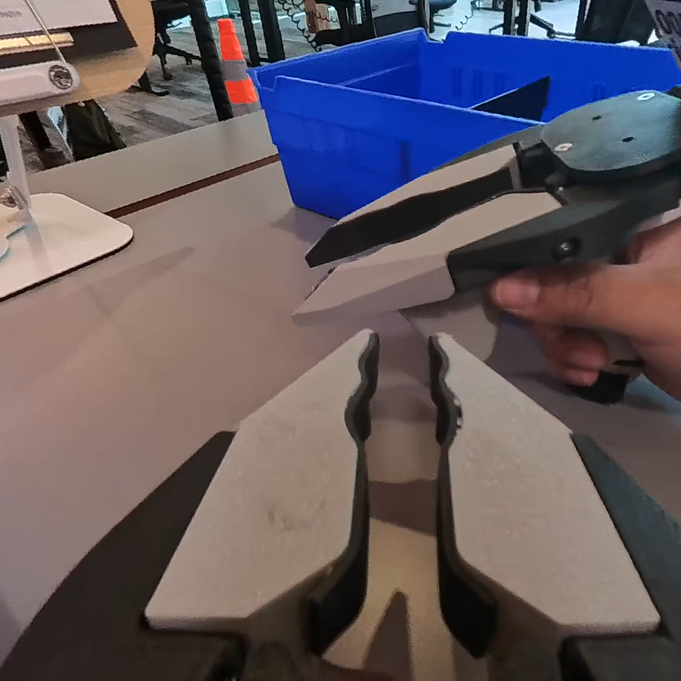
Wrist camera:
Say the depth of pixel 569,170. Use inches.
6.6 inches or so.
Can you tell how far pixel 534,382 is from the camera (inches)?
I'd estimate 9.9 inches.
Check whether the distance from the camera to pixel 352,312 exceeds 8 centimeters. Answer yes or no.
yes
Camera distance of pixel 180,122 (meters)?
It's roughly 3.553 meters from the lens.
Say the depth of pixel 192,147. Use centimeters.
Roughly 61.0 centimeters from the viewpoint.
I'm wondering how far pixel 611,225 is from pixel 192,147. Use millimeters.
About 551 millimeters apart.
